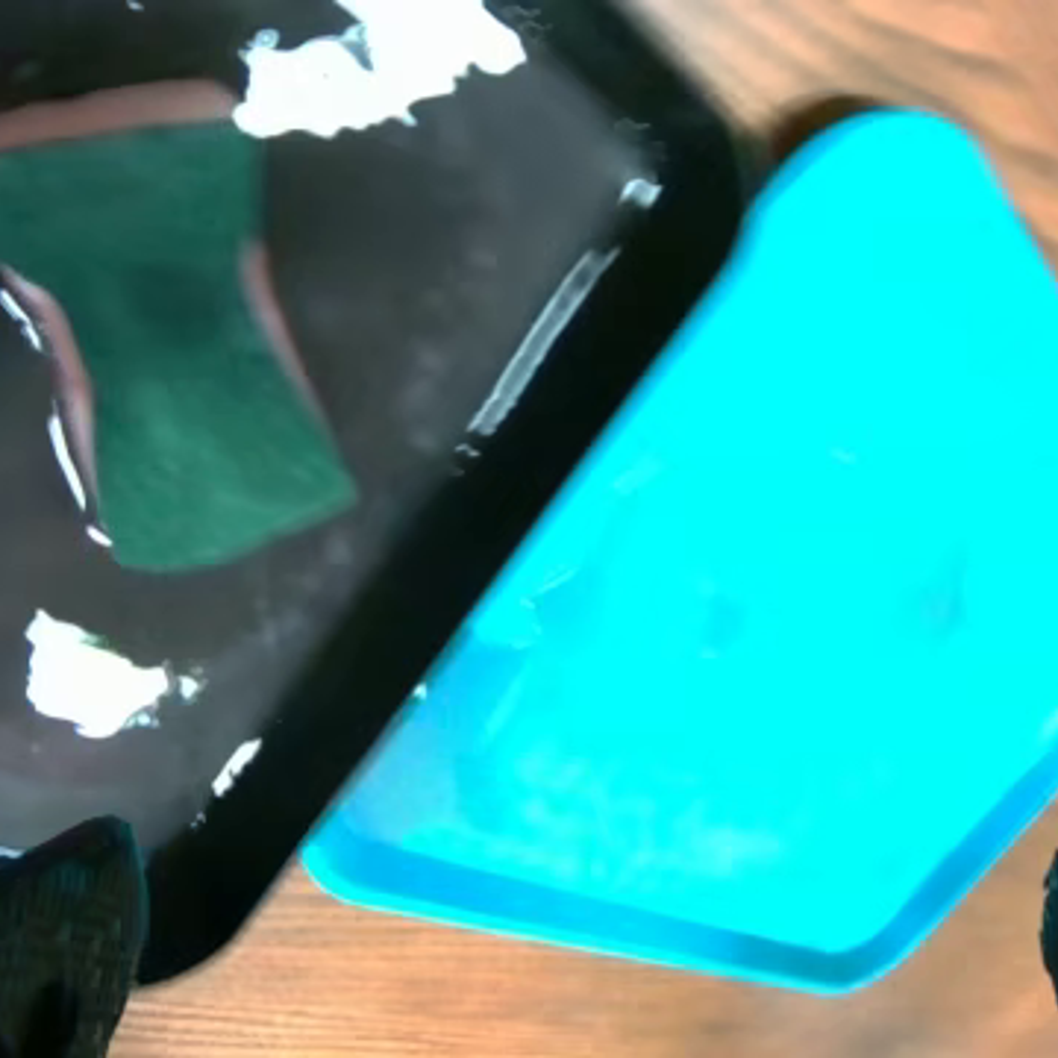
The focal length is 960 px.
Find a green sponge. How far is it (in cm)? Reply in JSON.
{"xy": [110, 216], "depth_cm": 17.0}
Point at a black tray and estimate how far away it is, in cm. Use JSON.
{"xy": [504, 233], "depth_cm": 23.7}
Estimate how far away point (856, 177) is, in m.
0.277
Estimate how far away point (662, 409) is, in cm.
28.7
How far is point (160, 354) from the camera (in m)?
0.186
